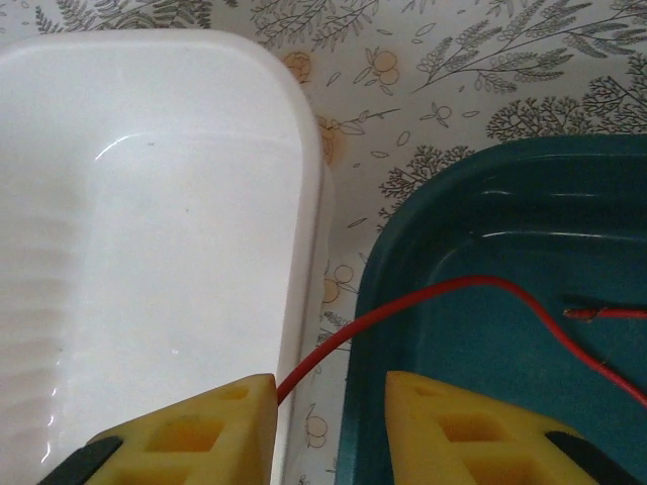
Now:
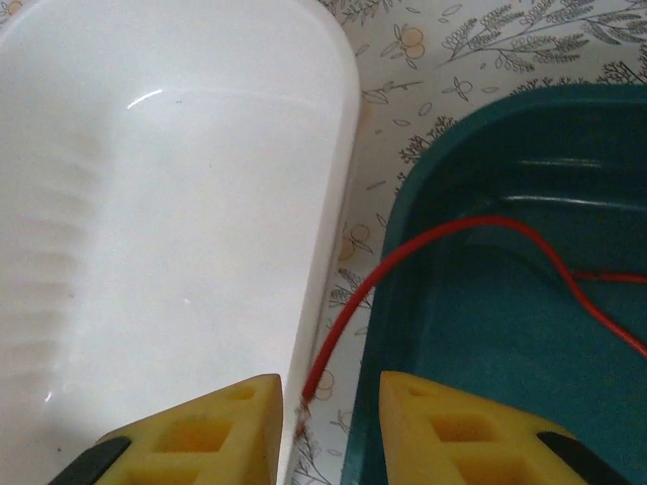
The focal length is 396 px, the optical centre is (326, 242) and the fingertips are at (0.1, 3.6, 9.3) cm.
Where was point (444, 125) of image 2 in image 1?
[424, 155]
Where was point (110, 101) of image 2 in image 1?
[83, 150]
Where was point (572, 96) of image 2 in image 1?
[560, 149]
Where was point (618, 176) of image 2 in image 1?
[610, 209]
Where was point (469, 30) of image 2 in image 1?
[445, 51]
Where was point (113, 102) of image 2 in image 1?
[87, 151]
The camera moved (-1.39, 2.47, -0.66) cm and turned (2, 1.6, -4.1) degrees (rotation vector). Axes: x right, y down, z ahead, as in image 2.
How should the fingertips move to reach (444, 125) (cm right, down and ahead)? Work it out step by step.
Match in image 1: (424, 155)
Lens distortion: small
Without the rotation = (424, 155) rotated by (-2, -1.6, 4.1) degrees = (417, 177)
Shift in y = 177 − 125 = 52 px
Pixels from centre = 177 − 242 = -65 px
Depth = (focal length × move down − pixels from centre × move ahead) ÷ shift = (396 × 2.47 − (-65) × (-0.66)) ÷ 52 = (978.12 − 42.9) ÷ 52 = 935.22 ÷ 52 = 18.0 cm
Right of the camera = (x − centre x) × depth ÷ focal length = (444 − 326) × 18.0 ÷ 396 = 5.4 cm
Down from the camera = (y − centre y) × depth ÷ focal length = (125 − 242) × 18.0 ÷ 396 = -5.3 cm
From the fingertips = (right, down, depth) − fingertips = (5.4, -5.3, 18.0) − (0.1, 3.6, 9.3) = (5.3, -8.9, 8.7) cm
Between the fingers? no
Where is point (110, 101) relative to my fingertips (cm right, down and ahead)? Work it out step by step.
Match in image 1: (83, 150)
Lens distortion: small
Without the rotation = (83, 150) rotated by (-2, -1.6, 4.1) degrees = (76, 145)
Shift in y = 145 − 101 = 44 px
Pixels from centre = 145 − 242 = -97 px
Depth = (focal length × move down − pixels from centre × move ahead) ÷ shift = (396 × 2.47 − (-97) × (-0.66)) ÷ 44 = (978.12 − 64.02) ÷ 44 = 914.1 ÷ 44 = 20.8 cm
Right of the camera ≈ -11.5 cm
Down from the camera ≈ -7.5 cm
From the fingertips = (right, down, depth) − fingertips = (-11.5, -7.5, 20.8) − (0.1, 3.6, 9.3) = (-11.6, -11.1, 11.5) cm
Between the fingers? no
